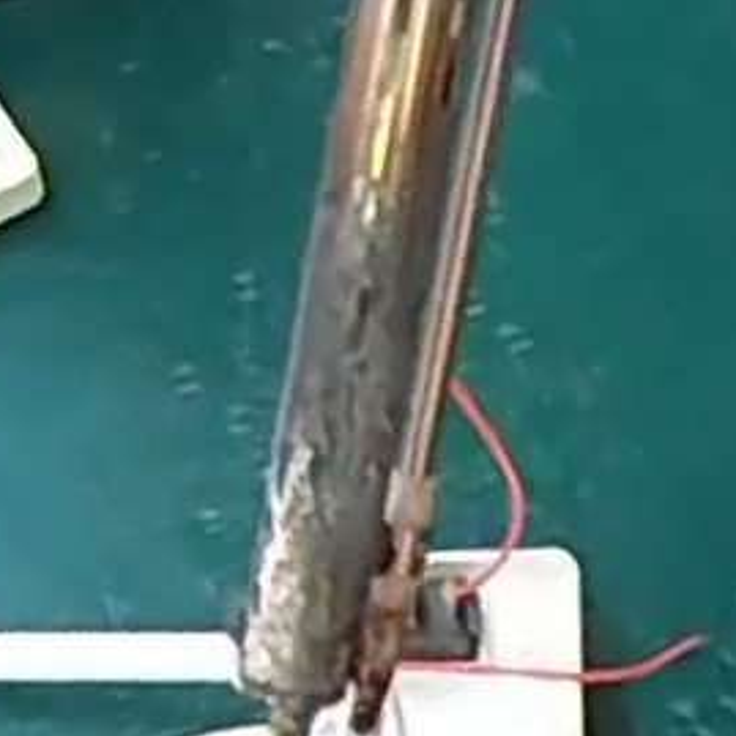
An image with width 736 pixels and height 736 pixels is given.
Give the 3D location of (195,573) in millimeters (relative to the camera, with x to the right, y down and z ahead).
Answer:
(-32, 38, 354)

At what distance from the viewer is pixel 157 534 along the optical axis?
0.358 m

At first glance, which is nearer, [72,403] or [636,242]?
[72,403]

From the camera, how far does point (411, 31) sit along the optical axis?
195mm

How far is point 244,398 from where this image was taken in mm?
382

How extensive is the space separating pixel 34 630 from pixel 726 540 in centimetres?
12.7

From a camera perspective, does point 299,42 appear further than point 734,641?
Yes

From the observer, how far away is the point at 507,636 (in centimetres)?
31.8

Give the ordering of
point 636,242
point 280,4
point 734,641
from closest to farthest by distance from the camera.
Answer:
1. point 734,641
2. point 636,242
3. point 280,4

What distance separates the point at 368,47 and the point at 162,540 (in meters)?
0.177

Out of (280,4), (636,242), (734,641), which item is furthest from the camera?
(280,4)

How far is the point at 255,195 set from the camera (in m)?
0.418

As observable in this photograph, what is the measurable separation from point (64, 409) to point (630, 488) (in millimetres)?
112

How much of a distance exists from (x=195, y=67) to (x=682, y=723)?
204 mm

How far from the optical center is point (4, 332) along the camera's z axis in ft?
1.292

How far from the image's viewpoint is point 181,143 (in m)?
0.434

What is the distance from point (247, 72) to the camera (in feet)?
1.480

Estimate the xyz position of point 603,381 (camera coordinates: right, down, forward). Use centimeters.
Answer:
(4.7, 0.3, 38.0)

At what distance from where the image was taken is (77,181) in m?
0.421

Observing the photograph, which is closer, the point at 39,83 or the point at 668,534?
the point at 668,534

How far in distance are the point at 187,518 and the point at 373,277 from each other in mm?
171

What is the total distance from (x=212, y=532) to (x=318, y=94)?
128mm

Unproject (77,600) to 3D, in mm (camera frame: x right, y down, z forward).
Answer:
(-53, 42, 348)
